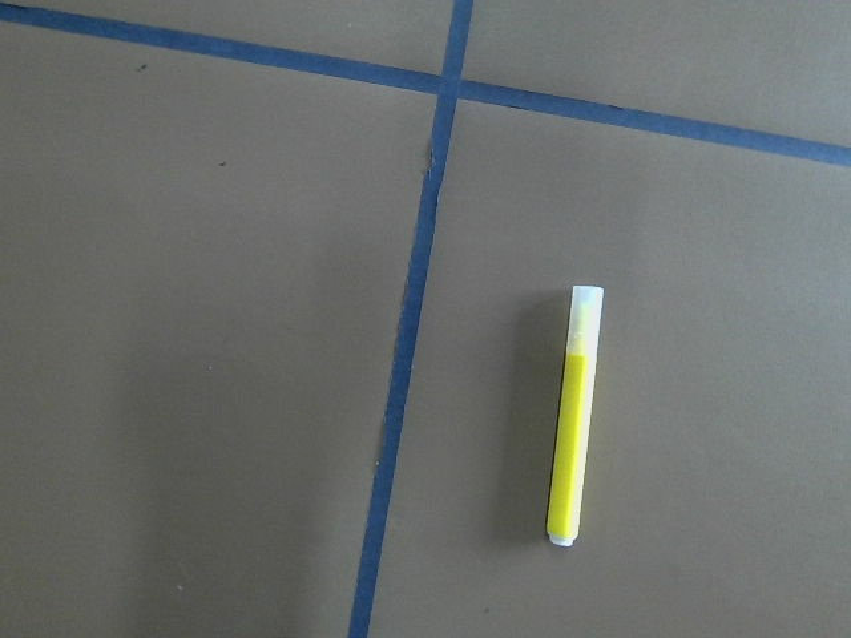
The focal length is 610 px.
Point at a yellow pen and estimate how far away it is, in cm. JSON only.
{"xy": [587, 306], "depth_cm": 31.8}
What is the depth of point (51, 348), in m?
0.318
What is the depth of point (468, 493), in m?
0.324
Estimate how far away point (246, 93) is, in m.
0.323
